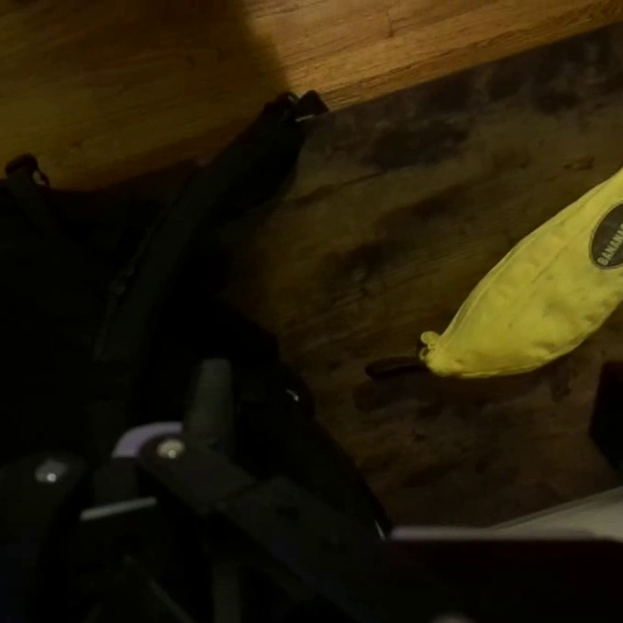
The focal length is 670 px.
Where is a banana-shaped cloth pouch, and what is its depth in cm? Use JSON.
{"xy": [557, 285], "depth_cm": 45.1}
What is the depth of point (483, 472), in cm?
54.0
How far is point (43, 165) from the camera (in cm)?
121.0
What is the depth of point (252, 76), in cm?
119.1
